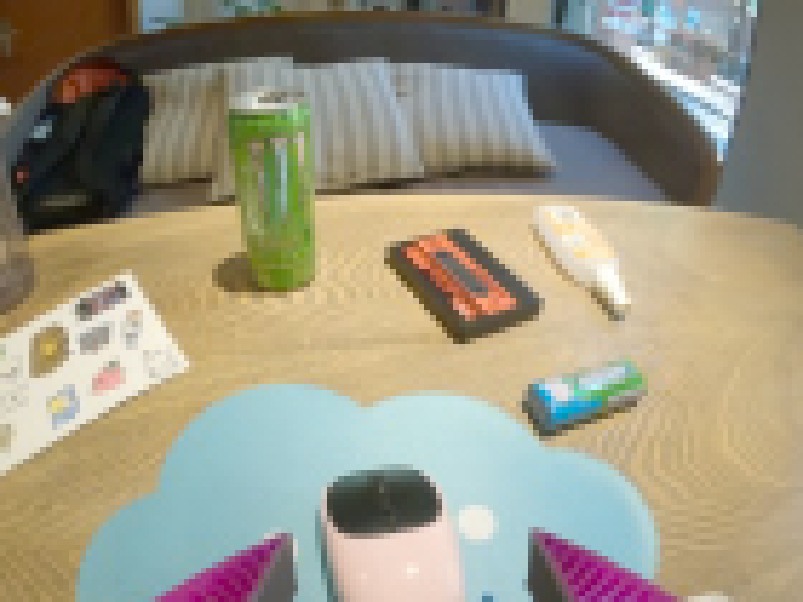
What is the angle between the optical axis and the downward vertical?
52°
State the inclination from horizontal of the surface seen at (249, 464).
1°
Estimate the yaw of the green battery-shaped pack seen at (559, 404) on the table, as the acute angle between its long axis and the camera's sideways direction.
21°
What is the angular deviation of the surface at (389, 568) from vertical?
82°
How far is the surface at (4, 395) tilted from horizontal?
1°
